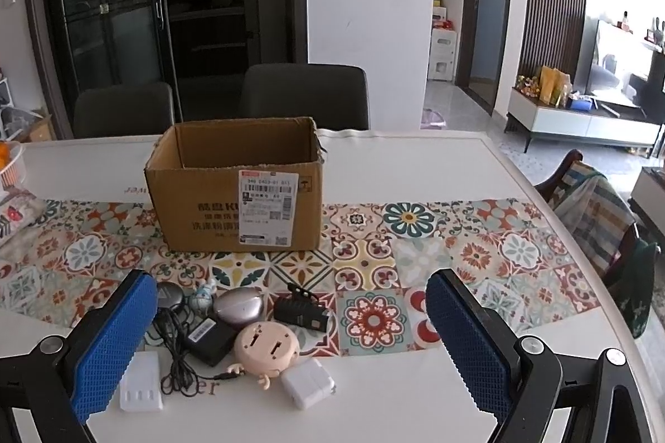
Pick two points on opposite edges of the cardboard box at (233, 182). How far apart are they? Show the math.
Real span ≈ 21.3 cm
Opposite edges: (231, 119), (236, 252)
Span in the image = √((236 - 231)² + (252 - 119)²) = 133 px
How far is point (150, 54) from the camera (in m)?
1.719
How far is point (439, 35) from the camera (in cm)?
337.2
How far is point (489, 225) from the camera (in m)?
0.538
